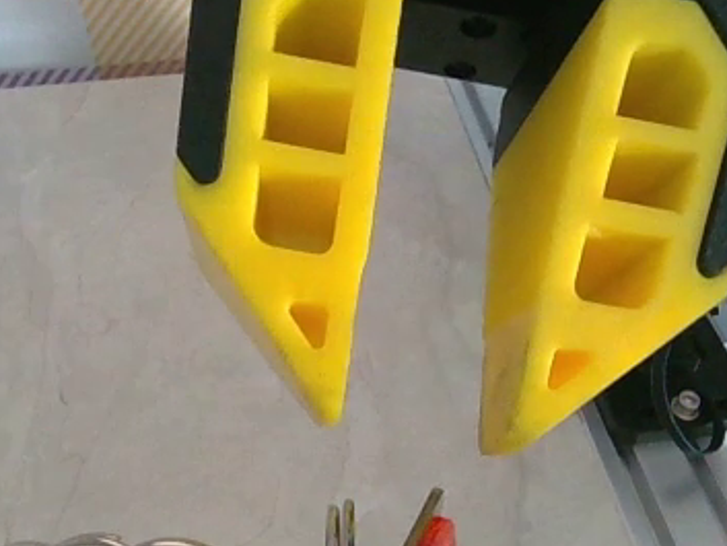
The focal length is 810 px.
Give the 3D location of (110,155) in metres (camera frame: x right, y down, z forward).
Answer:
(-0.168, -0.078, 0.536)

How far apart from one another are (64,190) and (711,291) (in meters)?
0.47

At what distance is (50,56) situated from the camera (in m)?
0.64

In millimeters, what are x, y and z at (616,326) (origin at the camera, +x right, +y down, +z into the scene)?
(33, 7, 106)

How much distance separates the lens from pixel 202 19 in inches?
3.93

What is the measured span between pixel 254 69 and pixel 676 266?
59 mm

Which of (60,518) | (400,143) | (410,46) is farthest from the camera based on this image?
(400,143)

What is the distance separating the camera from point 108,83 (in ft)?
1.98

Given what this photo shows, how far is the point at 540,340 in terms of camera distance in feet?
0.34

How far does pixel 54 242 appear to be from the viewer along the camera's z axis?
472mm

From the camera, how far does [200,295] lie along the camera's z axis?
0.44m

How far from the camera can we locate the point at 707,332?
0.40m

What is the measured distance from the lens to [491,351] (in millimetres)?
126

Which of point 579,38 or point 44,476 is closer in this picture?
point 579,38

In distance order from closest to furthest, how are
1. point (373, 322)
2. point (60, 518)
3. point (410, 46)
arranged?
1. point (410, 46)
2. point (60, 518)
3. point (373, 322)

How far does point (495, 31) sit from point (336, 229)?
0.211 ft

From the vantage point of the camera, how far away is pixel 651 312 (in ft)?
0.35

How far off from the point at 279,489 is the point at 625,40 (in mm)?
284

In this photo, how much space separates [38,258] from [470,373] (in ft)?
0.84

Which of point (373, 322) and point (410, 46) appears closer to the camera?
point (410, 46)

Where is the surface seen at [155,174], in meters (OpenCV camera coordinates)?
(-0.134, -0.063, 0.520)

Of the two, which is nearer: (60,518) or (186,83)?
(186,83)

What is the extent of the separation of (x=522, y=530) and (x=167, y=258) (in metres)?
0.25
